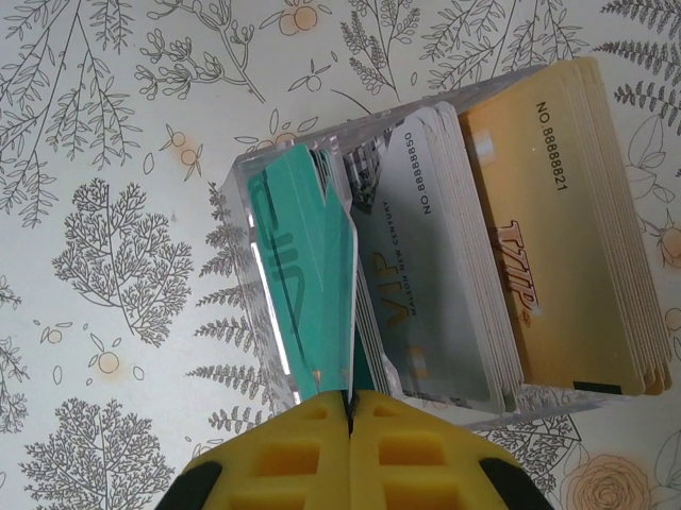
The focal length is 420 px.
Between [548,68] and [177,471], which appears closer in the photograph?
[548,68]

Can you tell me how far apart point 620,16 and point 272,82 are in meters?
0.159

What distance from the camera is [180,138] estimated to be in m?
0.180

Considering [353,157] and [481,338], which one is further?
[353,157]

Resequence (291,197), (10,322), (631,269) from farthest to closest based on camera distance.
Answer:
(10,322)
(291,197)
(631,269)

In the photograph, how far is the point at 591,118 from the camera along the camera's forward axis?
10.7 centimetres

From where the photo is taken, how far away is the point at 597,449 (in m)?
0.184

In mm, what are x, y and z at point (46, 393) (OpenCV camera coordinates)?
(-129, 60, 178)

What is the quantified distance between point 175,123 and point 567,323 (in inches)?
6.66

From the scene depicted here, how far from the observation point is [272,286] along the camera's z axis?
0.150m

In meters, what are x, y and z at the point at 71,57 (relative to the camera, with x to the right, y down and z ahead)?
(-0.118, -0.086, 0.179)

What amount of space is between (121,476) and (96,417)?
0.028 metres

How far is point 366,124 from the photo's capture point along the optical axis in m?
0.132

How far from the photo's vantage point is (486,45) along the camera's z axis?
0.601 ft

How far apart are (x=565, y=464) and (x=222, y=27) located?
0.807ft

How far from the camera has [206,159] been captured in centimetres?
18.0

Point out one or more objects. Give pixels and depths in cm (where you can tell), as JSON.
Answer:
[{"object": "teal card", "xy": [319, 277], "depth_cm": 13.3}, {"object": "clear box", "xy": [265, 319]}]

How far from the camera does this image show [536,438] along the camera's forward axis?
18.3 cm
